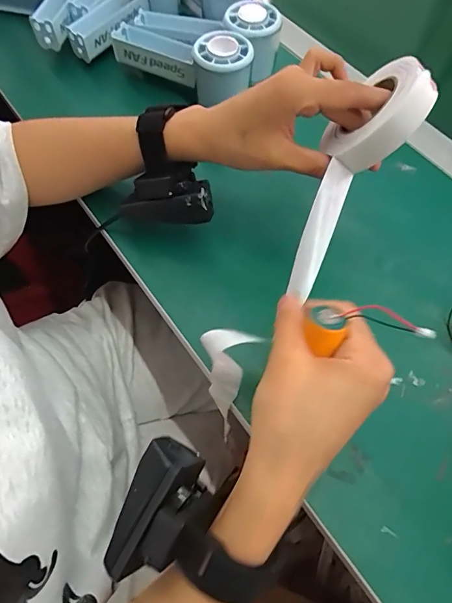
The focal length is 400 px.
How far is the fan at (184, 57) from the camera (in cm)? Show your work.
Endpoints: (115, 57), (251, 67)
Physical span: about 13.8 cm
Apparent span = sqrt((251 - 115)^2 + (67 - 57)^2) = 136 px
Depth = focal length * physical span / apparent span = 400 * 13.8 / 136 = 40.6 cm
